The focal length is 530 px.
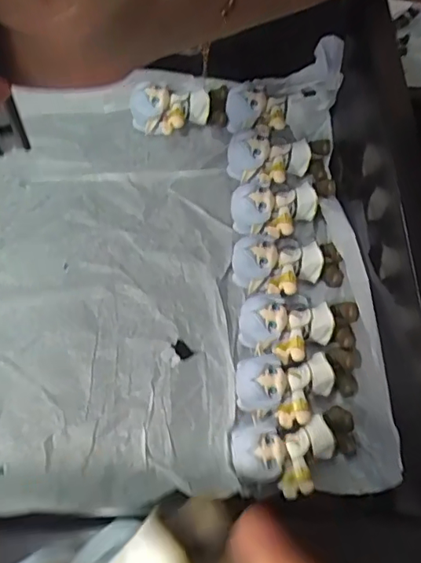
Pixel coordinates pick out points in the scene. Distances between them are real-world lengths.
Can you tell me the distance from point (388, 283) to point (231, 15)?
17.0cm

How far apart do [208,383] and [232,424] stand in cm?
2.7

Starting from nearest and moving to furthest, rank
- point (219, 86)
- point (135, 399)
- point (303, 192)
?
point (135, 399)
point (303, 192)
point (219, 86)

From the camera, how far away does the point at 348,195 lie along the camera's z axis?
1.091 feet

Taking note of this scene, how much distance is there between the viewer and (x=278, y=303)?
29.1 cm

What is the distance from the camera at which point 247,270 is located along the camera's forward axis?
0.987 ft

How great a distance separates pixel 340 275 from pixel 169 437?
13.3cm

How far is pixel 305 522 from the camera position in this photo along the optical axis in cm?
26.6

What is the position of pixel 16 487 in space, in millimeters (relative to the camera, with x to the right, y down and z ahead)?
(-97, 103, 267)

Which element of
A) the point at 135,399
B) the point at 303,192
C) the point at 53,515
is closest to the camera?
the point at 53,515

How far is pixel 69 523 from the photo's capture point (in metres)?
0.260

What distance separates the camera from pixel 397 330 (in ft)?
0.932

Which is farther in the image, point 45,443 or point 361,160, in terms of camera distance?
point 361,160

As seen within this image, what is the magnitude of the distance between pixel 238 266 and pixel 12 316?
132 mm

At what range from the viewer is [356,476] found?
0.893 ft

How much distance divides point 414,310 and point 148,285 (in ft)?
0.494

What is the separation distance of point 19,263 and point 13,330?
0.042m

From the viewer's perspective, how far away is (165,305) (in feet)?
1.026

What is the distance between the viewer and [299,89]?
0.350 meters

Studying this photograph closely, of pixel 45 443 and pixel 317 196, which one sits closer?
pixel 45 443

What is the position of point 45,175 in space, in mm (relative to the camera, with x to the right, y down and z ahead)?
(-104, -67, 339)

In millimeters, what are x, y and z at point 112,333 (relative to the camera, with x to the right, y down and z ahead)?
(-56, 29, 305)
